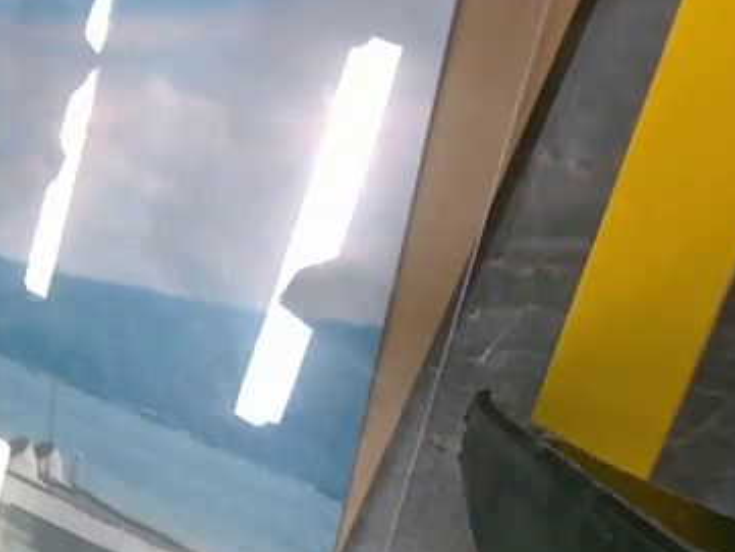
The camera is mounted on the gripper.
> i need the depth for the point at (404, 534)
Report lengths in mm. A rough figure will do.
191mm from the camera.
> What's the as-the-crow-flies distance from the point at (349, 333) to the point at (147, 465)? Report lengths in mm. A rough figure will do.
Roughly 65mm.
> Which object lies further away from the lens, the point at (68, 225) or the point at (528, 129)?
The point at (68, 225) is further.
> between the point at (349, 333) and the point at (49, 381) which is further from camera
The point at (49, 381) lies farther out.
